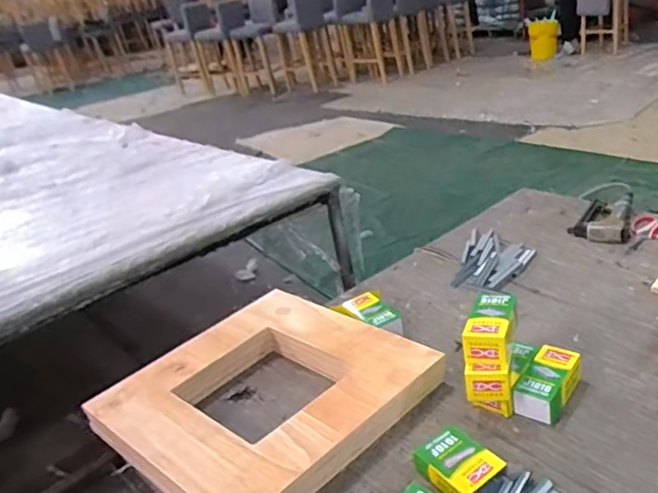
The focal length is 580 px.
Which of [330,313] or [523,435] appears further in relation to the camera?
[330,313]

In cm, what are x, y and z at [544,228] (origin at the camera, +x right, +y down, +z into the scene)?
(52.8, -4.4, 136.3)

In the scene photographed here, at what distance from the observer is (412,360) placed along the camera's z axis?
0.930 metres

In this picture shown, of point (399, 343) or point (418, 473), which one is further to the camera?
point (399, 343)

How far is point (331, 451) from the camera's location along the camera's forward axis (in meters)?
0.811

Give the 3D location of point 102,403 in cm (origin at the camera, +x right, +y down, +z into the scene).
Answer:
(-35.2, 25.3, 101.2)

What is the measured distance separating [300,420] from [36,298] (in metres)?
0.729

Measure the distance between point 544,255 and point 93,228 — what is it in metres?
1.172

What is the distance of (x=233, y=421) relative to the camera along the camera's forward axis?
39.27 inches

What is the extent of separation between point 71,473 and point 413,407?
1.080 metres

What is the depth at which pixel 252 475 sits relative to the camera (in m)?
0.787

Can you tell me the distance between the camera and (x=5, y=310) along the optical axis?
1.342 meters

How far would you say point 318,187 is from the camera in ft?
5.403

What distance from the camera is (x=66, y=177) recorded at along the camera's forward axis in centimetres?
223.3

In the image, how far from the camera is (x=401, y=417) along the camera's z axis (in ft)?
2.944

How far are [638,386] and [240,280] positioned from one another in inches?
78.84

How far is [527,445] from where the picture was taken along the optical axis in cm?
79.4

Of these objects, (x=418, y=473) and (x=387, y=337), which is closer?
(x=418, y=473)

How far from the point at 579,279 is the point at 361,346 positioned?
0.497 metres

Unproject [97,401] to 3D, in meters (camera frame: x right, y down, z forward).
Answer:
(-0.364, 0.252, 1.021)

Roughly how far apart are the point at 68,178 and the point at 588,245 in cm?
176.5

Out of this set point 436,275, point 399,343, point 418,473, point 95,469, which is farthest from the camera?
point 95,469

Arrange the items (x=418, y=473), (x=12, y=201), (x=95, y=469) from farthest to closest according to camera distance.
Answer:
(x=12, y=201)
(x=95, y=469)
(x=418, y=473)
